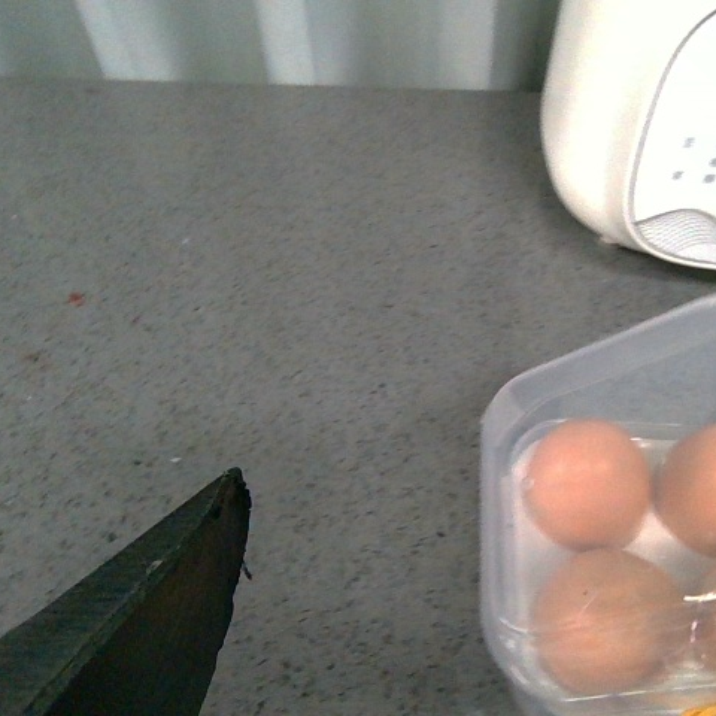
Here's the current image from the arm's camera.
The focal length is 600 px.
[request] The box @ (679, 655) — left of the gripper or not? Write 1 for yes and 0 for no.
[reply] 0
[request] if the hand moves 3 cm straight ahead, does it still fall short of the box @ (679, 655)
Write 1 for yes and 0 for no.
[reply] 0
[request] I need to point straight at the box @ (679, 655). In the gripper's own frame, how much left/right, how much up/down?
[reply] 5.2 cm to the right, 6.9 cm down
